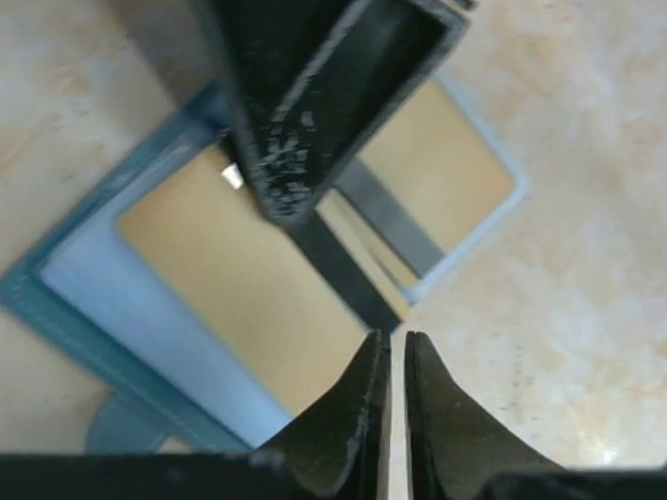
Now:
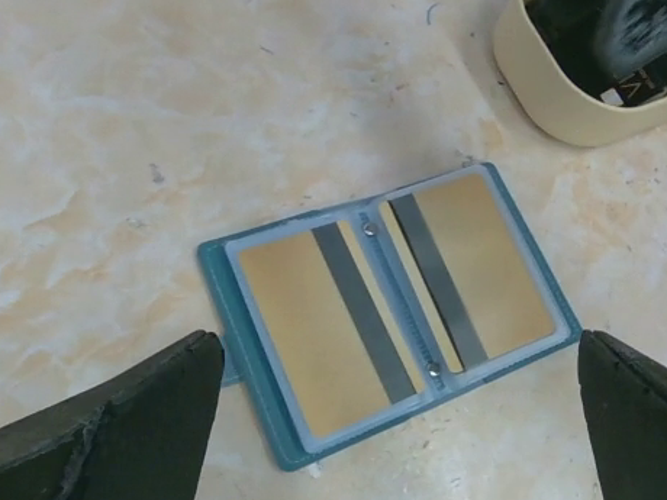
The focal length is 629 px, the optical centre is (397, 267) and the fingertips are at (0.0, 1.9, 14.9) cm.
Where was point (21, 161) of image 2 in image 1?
out of view
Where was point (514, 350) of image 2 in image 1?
[474, 226]
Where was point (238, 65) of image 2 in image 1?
out of view
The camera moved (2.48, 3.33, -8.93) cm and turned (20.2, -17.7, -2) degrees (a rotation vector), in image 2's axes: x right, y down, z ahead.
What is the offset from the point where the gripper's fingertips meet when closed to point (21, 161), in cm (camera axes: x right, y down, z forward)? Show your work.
In image 1: out of view, so can't triangulate
Depth by eye: about 26.4 cm
Right of the camera: about -16.0 cm
Down from the camera: about -4.5 cm
From the fingertips = (right, down, depth) - fingertips = (-16.0, -4.5, 26.4) - (0.0, 1.9, 14.9) = (-16.0, -6.4, 11.5) cm
Between the fingers? no
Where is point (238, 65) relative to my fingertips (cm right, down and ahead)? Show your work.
In image 1: out of view, so can't triangulate
Depth by eye: about 31.3 cm
Right of the camera = (x - centre x) * depth / focal length = (238 - 397) * 31.3 / 629 = -7.9 cm
Down from the camera = (y - centre y) * depth / focal length = (65 - 267) * 31.3 / 629 = -10.1 cm
From the fingertips = (right, down, depth) - fingertips = (-7.9, -10.1, 31.3) - (0.0, 1.9, 14.9) = (-7.9, -12.0, 16.4) cm
Between the fingers? no
